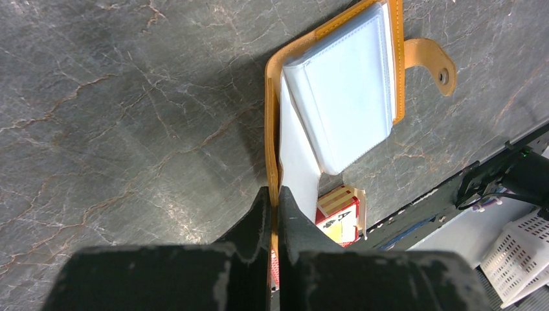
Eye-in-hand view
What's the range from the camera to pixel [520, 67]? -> 28.1 centimeters.
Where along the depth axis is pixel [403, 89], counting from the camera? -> 19.4 centimeters.
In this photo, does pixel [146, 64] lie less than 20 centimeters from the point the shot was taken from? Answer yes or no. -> Yes.
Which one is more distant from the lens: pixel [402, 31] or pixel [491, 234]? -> Pixel [491, 234].
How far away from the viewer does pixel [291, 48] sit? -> 14.6 centimeters.
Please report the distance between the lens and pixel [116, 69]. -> 11.7 centimeters.
